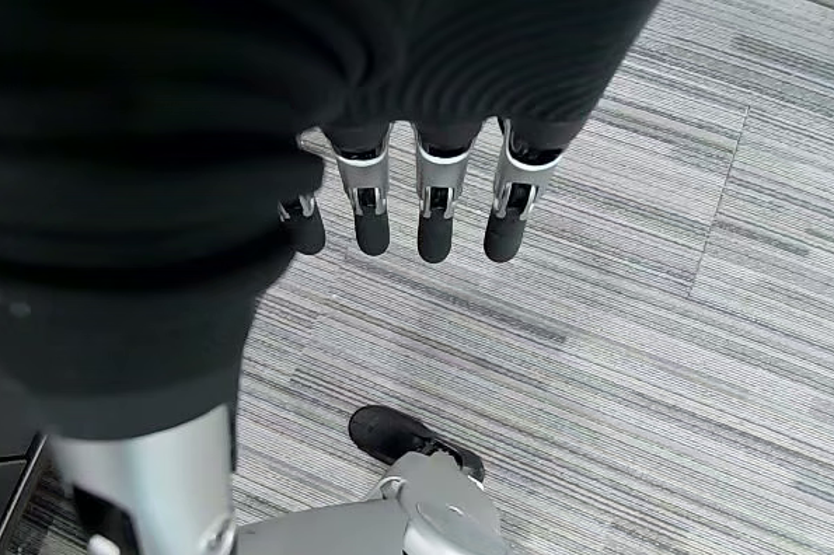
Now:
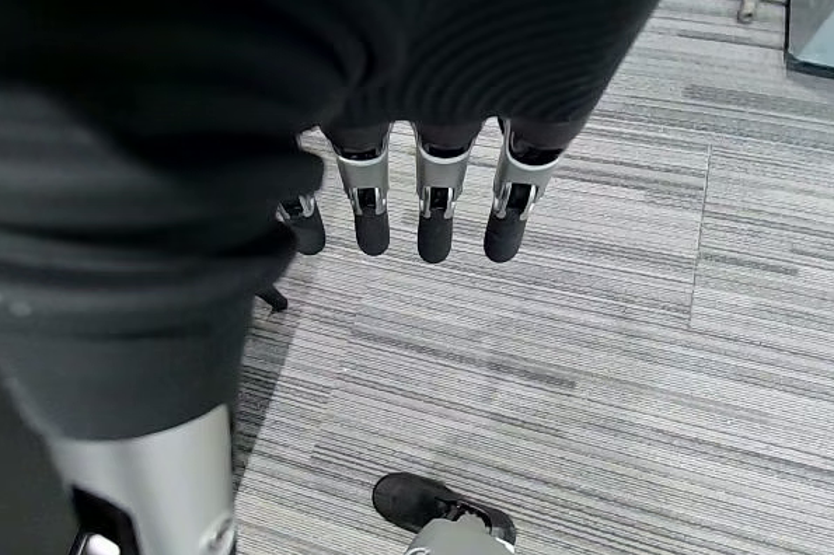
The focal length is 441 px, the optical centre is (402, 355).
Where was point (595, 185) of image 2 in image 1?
[622, 131]
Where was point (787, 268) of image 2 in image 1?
[798, 248]
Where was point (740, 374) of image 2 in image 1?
[729, 349]
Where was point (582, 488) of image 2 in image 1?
[554, 440]
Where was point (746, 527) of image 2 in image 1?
[705, 494]
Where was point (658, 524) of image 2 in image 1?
[621, 482]
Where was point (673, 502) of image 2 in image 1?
[640, 463]
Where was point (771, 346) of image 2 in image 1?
[765, 325]
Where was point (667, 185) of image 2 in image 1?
[697, 143]
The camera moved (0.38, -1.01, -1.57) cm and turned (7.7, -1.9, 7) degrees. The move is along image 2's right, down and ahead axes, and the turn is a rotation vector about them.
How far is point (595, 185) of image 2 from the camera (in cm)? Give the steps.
In image 1: (622, 131)
Lens distortion: small
Corrected for the turn = (622, 131) rotated by (-7.7, 1.9, -7) degrees = (602, 174)
Disparity in y = 174 − 185 = -11 px
Pixels from centre = 174 − 355 = -181 px
Depth = (focal length × move down − pixels from centre × move ahead) ÷ disparity = (441 × (-1.01) − (-181) × (-1.57)) ÷ (-11) = (-445.41 − 284.17) ÷ (-11) = -729.58 ÷ (-11) = 66.3 cm
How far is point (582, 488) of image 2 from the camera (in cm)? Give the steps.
In image 1: (554, 440)
Lens distortion: small
Corrected for the turn = (554, 440) rotated by (-7.7, 1.9, -7) degrees = (589, 484)
Disparity in x = 589 − 582 = 7 px, too small to triangulate
Depth ≈ 55.4 cm
